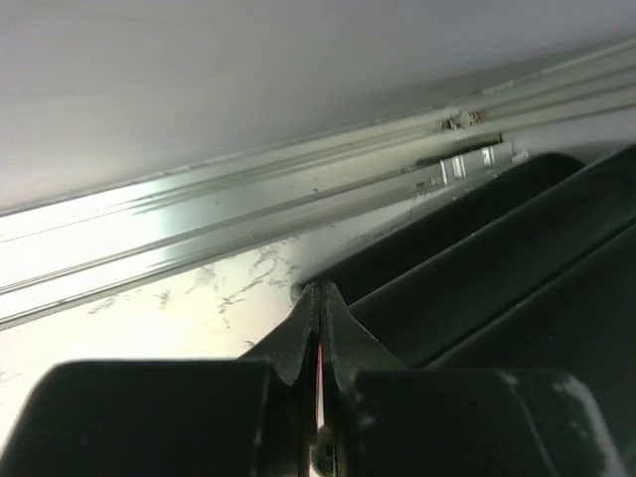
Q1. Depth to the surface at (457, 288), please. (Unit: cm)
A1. Approximately 17.0 centimetres

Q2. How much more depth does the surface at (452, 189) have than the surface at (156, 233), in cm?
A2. Approximately 5.2 centimetres

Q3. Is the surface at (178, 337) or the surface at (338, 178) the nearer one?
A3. The surface at (178, 337)

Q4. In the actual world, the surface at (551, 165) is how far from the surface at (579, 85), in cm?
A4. Approximately 5.7 centimetres

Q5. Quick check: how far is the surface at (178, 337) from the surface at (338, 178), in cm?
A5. Approximately 14.9 centimetres

